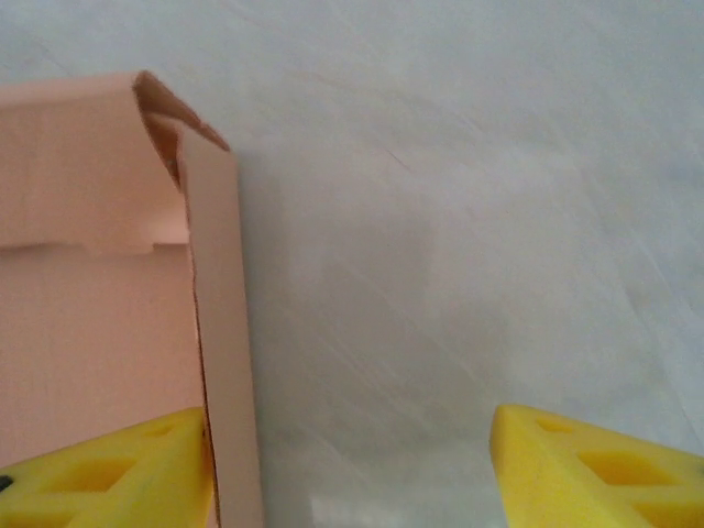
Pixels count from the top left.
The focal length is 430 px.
Operator: How much does the wrist need to advance for the fingertips to be even with the paper box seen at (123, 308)?
1. 6.4 centimeters
2. 2.4 centimeters
3. 1.5 centimeters
4. 3.9 centimeters
Robot: 4
Operator: How should I move, left or right, to get my gripper in line with the paper box?
1. right
2. left
Robot: 2
